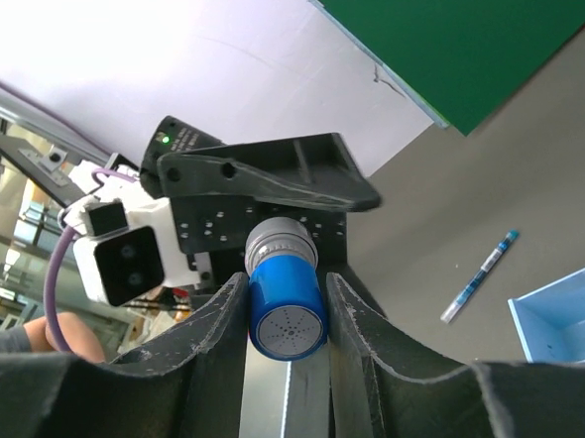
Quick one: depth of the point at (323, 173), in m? 0.195 m
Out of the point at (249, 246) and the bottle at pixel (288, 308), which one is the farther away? the point at (249, 246)
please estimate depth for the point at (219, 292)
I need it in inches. 4.6 in
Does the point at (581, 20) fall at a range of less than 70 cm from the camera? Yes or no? yes
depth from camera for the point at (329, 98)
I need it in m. 0.787 m
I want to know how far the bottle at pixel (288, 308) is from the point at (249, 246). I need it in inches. 2.2 in
